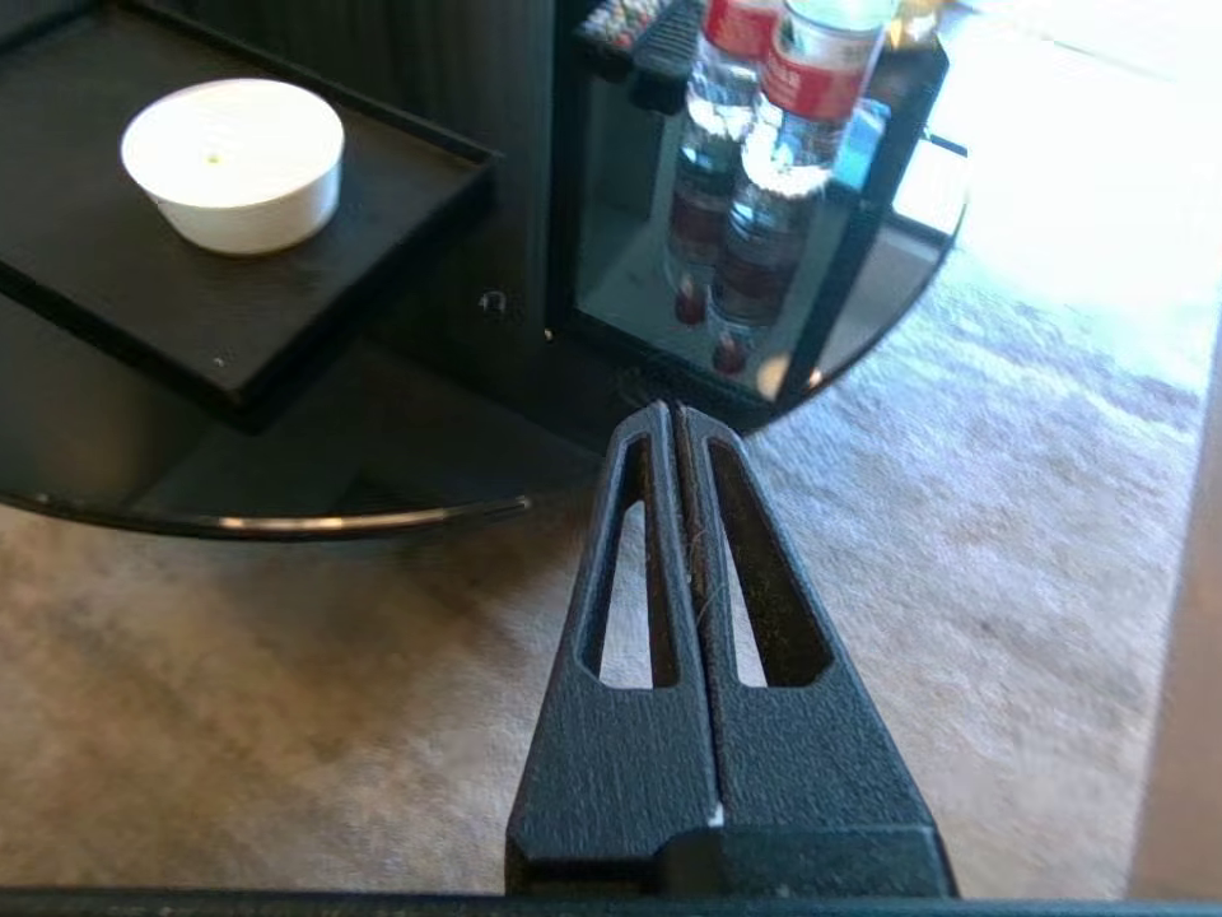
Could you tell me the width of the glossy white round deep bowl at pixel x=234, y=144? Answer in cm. 11.7
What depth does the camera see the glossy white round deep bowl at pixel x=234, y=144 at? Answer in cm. 50.0
